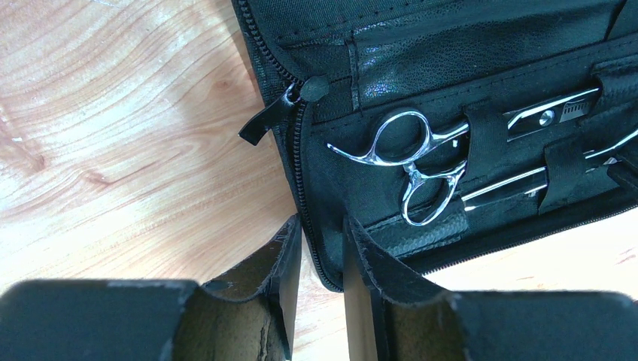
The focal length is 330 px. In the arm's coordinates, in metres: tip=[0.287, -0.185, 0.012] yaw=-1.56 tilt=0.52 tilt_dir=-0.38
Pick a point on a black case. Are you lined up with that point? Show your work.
Black case: pixel (355, 59)
Going straight down, the gripper lands at: (321, 221)
Gap right in the image ≈ 0.011 m
Gap up in the image ≈ 0.070 m
Image right, in the arm's axes = (cos(yaw), sin(yaw)) = (cos(-1.56), sin(-1.56)) = (0.011, -1.000)
Image up, in the arm's axes = (-sin(yaw), cos(yaw)) = (1.000, 0.011)
Move = gap right × image right + gap up × image up = 0.011 × (0.011, -1.000) + 0.070 × (1.000, 0.011) = (0.070, -0.010) m
Target = tip + move = (0.287, -0.185) + (0.070, -0.010) = (0.357, -0.195) m
Length of the move = √(0.070² + (-0.010)²) = 0.071 m
Lined up (within 0.02 m)? 0.071 ≥ 0.02, so no
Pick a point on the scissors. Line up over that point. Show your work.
Scissors: pixel (570, 107)
Going straight down, the gripper lands at: (321, 221)
Gap right in the image ≈ 0.113 m
Gap up in the image ≈ 0.052 m
Image right, in the arm's axes = (cos(yaw), sin(yaw)) = (cos(-1.56), sin(-1.56)) = (0.011, -1.000)
Image up, in the arm's axes = (-sin(yaw), cos(yaw)) = (1.000, 0.011)
Move = gap right × image right + gap up × image up = 0.113 × (0.011, -1.000) + 0.052 × (1.000, 0.011) = (0.053, -0.112) m
Target = tip + move = (0.287, -0.185) + (0.053, -0.112) = (0.340, -0.297) m
Length of the move = √(0.053² + (-0.112)²) = 0.124 m
Lined up before moving (within 0.02 m)? 0.124 ≥ 0.02, so no
